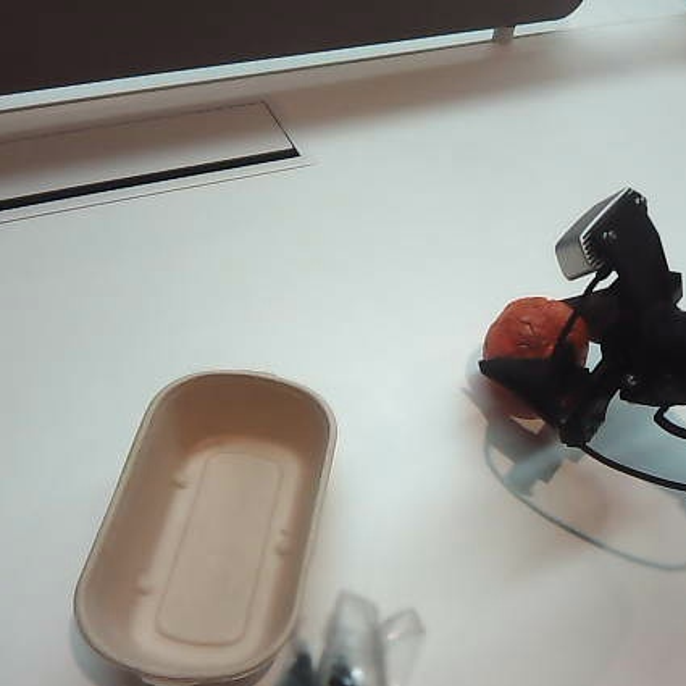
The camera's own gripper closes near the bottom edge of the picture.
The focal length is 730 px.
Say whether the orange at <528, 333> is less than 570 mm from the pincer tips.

yes

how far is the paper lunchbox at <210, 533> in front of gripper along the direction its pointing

approximately 284 mm

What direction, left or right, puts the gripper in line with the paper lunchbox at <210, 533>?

left

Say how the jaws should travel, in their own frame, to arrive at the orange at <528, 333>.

right: 100 mm; down: 126 mm; forward: 386 mm

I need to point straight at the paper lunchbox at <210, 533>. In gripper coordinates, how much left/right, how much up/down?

left: 102 mm; down: 215 mm

